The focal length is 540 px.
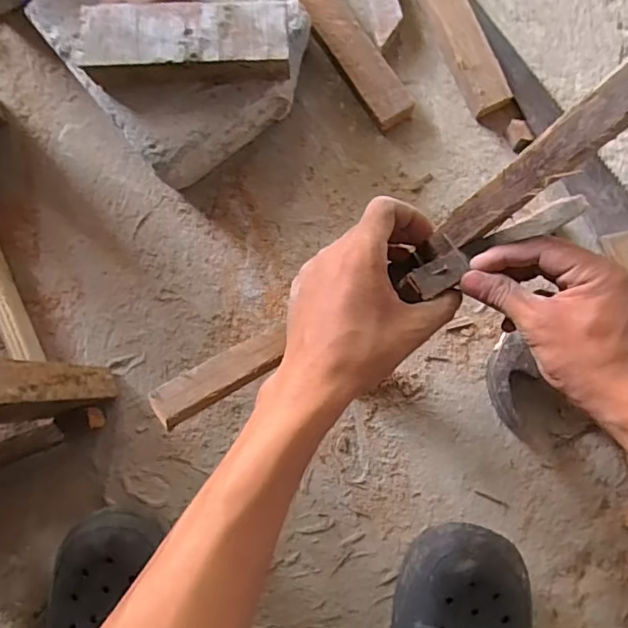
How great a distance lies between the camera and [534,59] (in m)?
0.551

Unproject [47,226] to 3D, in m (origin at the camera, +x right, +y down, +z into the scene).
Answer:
(-0.266, -0.086, 0.557)

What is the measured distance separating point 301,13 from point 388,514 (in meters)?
0.471

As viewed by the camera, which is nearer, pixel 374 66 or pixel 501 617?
pixel 501 617

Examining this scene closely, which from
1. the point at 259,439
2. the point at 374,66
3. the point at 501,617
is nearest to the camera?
the point at 259,439

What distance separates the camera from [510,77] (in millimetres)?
543

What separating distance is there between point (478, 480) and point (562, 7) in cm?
48.5

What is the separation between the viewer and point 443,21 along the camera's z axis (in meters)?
0.541

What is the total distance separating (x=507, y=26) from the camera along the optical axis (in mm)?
562

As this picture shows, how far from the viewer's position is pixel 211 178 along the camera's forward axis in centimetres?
55.6

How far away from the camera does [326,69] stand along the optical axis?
0.564m

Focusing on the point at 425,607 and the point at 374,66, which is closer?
the point at 425,607

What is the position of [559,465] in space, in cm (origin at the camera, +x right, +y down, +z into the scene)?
(24.0, 14.8, 50.6)

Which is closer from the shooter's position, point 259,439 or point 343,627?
point 259,439

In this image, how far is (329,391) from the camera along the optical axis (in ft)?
0.982

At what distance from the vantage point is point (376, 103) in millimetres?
537

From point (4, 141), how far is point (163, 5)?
0.222 meters

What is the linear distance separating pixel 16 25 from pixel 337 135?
0.347 metres

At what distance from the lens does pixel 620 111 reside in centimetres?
25.4

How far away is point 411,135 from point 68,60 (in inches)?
12.84

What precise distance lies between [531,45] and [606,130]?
0.354 m

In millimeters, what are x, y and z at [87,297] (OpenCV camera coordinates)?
(-224, -15, 545)

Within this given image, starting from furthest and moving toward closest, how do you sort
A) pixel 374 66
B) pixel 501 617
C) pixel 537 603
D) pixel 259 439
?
pixel 374 66, pixel 537 603, pixel 501 617, pixel 259 439
